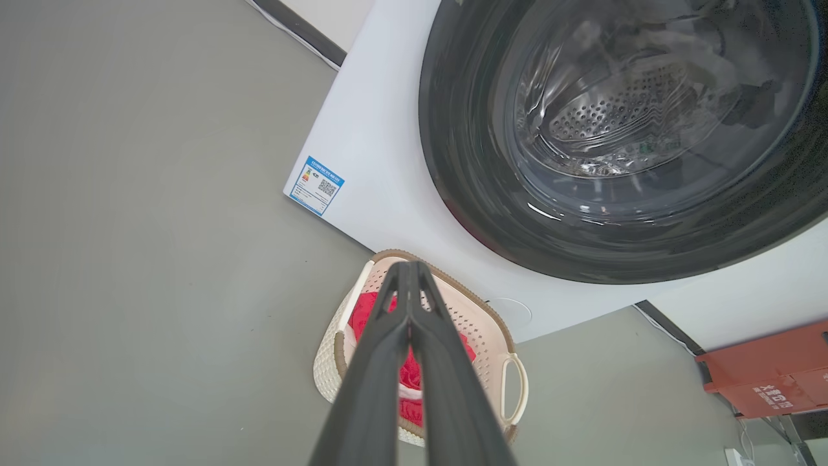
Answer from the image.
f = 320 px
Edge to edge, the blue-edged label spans 72 mm.
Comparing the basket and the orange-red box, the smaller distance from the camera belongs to the basket.
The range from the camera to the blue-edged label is 586 mm.
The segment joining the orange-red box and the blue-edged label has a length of 2069 mm.
